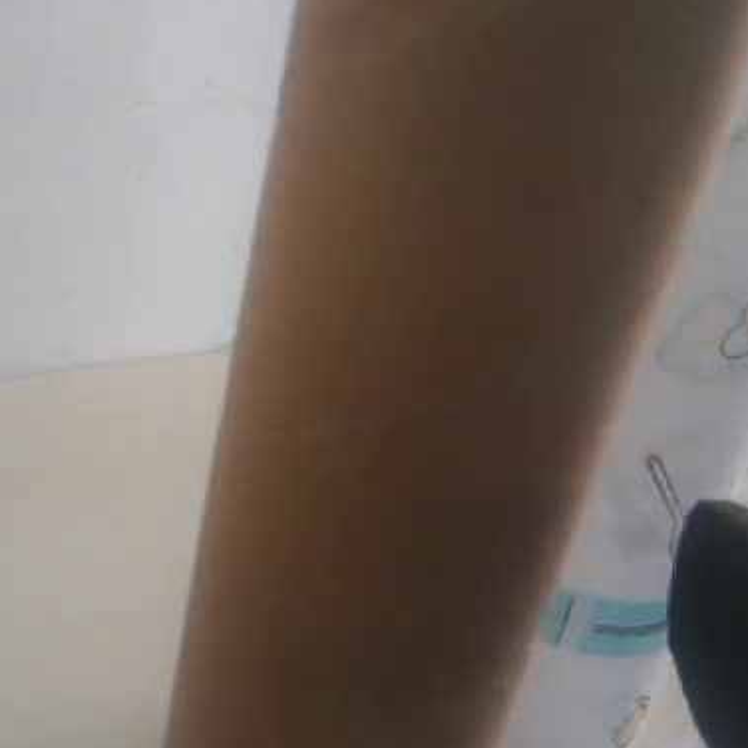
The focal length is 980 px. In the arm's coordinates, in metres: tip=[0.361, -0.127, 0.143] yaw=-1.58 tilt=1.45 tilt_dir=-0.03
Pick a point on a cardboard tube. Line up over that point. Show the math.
Cardboard tube: pixel (508, 96)
Going straight down, the gripper lands at: (294, 620)
Error right in the picture ≈ 0.008 m
Error up in the picture ≈ 0.004 m
Picture right, in the arm's axes = (cos(yaw), sin(yaw)) = (cos(-1.58), sin(-1.58)) = (-0.009, -1.000)
Picture up, in the arm's axes = (-sin(yaw), cos(yaw)) = (1.000, -0.009)
Move = error right · picture right + error up · picture up = 0.008 · (-0.009, -1.000) + 0.004 · (1.000, -0.009) = (0.004, -0.008) m
Goal = tip + move = (0.361, -0.127) + (0.004, -0.008) = (0.365, -0.135) m
Distance to move = √(0.004² + (-0.008)²) = 0.009 m
Lined up to begin with (within 0.02 m)? 0.009 < 0.02, so yes
